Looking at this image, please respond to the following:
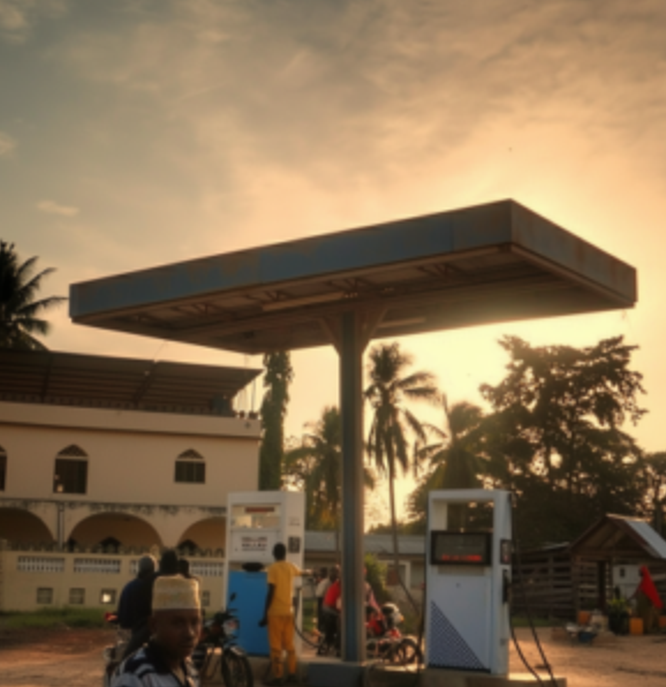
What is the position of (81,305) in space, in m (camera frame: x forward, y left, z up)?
(16.31, 3.80, 0.59)

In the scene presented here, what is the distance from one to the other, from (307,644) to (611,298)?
447 inches

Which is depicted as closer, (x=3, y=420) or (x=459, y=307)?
(x=459, y=307)

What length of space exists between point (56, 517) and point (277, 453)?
16.3 m

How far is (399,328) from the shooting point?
18248 millimetres

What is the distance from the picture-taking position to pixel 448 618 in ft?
49.9

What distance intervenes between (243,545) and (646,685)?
730 cm

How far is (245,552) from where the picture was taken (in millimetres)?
17521

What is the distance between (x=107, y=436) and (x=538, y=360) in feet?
74.2

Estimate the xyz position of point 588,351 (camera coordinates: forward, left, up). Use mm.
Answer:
(51544, -12552, -386)

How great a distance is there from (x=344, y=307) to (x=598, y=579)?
920 inches

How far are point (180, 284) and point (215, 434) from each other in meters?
24.0

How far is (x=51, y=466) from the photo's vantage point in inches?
1454

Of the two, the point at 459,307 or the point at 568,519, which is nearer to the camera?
the point at 459,307

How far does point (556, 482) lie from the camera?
51312 millimetres

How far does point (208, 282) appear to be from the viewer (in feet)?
49.7

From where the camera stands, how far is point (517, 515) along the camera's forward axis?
50.0 metres

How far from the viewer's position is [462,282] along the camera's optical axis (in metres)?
15.0

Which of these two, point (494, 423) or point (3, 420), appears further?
point (494, 423)

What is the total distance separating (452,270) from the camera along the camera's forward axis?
14.5 meters

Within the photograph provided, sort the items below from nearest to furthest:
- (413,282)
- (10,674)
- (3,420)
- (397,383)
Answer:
(413,282), (10,674), (3,420), (397,383)

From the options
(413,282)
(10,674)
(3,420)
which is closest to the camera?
(413,282)

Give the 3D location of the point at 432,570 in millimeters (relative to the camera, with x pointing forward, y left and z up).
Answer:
(15315, -1429, -3210)
